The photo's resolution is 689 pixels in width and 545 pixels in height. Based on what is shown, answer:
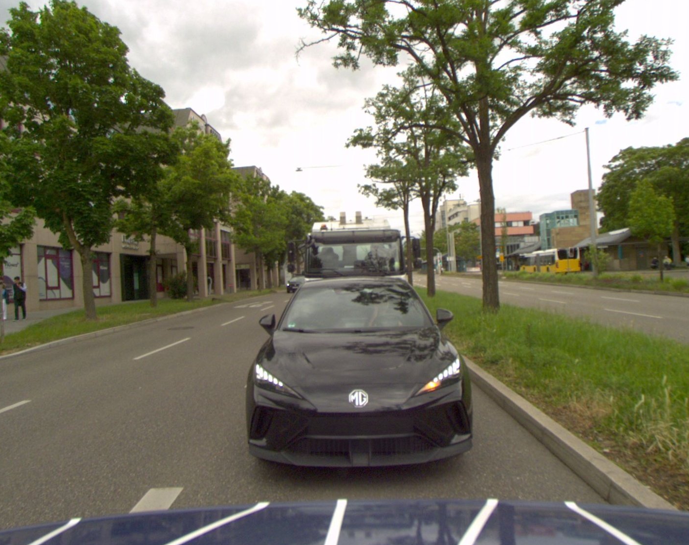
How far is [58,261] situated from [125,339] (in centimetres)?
1608

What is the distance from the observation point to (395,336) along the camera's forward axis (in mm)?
5092

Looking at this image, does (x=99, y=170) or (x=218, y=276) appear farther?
(x=218, y=276)

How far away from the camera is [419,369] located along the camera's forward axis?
344 centimetres

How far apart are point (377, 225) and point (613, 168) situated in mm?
43812

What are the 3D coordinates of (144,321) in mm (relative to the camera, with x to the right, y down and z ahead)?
(-7444, 1813, 16474)

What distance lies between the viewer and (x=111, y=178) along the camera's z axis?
16.7 metres

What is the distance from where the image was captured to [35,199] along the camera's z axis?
1680 centimetres

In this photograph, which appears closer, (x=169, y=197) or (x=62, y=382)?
(x=62, y=382)

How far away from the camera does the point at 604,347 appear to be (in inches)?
254

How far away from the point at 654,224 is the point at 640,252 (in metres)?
30.8

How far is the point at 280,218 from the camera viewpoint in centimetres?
3807

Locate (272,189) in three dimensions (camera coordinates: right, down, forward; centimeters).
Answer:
(-828, -940, 5088)

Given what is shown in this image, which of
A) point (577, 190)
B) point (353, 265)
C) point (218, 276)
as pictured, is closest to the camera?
point (353, 265)

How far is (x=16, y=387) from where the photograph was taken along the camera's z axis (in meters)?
7.41

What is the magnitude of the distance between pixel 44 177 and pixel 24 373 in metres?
9.40

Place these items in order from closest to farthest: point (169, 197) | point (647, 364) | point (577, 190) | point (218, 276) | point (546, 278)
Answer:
point (647, 364), point (169, 197), point (546, 278), point (218, 276), point (577, 190)

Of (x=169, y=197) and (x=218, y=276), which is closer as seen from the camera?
(x=169, y=197)

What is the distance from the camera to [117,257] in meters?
30.3

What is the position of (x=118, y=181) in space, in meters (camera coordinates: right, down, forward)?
(-8.61, -3.46, 16.94)

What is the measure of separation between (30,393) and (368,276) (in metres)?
6.18

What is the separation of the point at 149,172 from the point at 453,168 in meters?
11.7

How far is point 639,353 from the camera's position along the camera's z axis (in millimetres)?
6871
